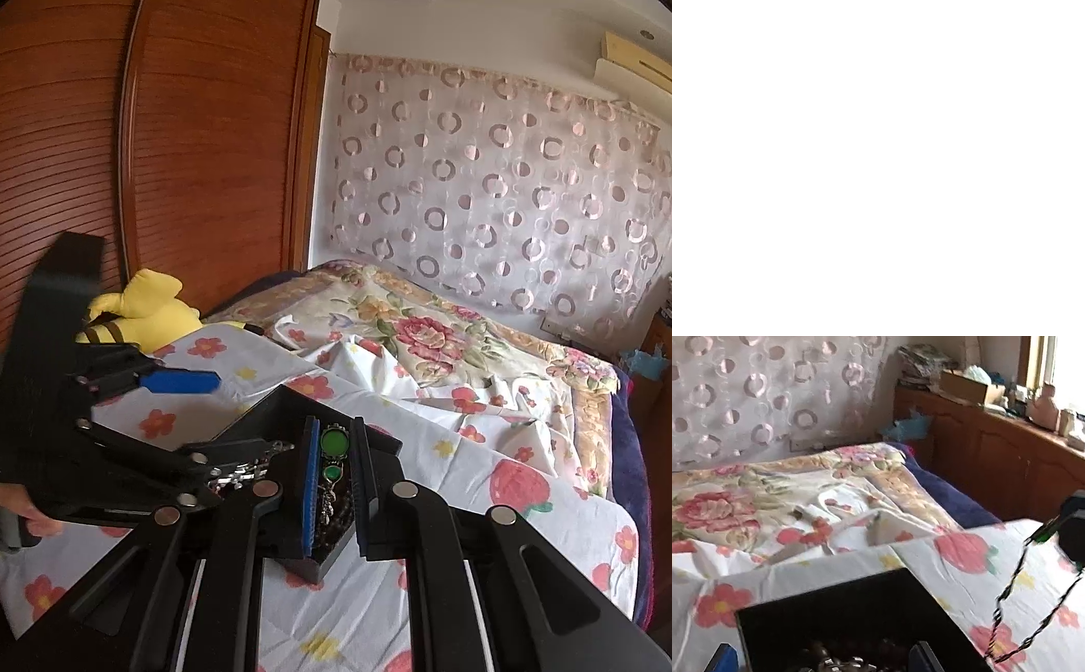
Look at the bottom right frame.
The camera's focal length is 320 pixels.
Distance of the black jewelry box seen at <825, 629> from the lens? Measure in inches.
8.3

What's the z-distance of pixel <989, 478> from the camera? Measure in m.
1.633

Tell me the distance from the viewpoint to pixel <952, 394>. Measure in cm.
179.8

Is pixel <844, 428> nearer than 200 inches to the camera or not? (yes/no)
Yes.

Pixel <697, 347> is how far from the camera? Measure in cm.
145.9

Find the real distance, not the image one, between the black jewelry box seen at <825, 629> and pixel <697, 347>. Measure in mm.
1855

